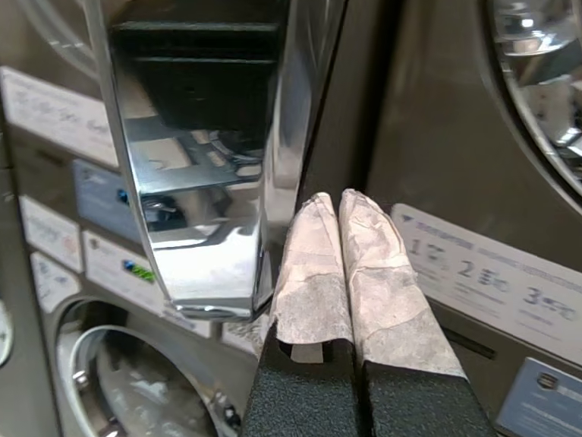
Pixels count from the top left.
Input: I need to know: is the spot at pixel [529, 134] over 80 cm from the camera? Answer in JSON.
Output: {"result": false}
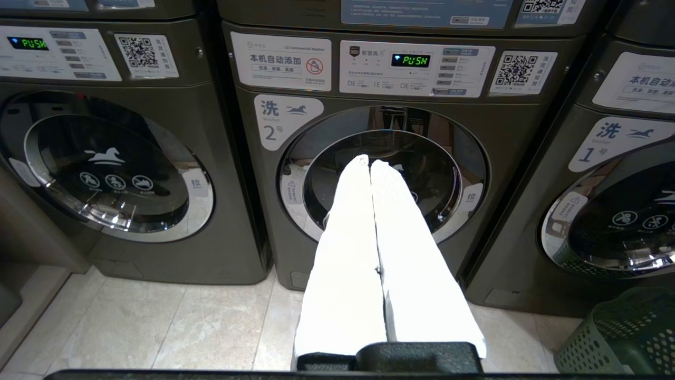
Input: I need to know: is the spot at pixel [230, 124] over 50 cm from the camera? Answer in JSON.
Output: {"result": true}
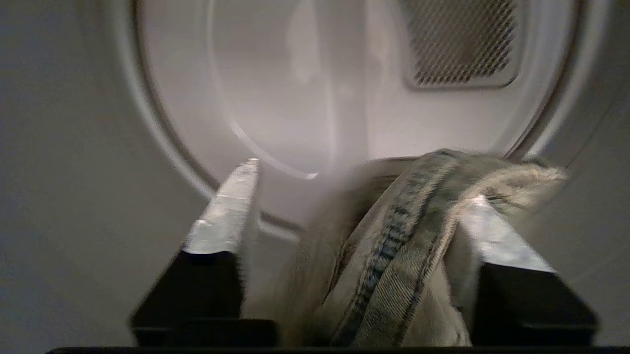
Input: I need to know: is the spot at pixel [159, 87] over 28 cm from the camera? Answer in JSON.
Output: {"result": true}
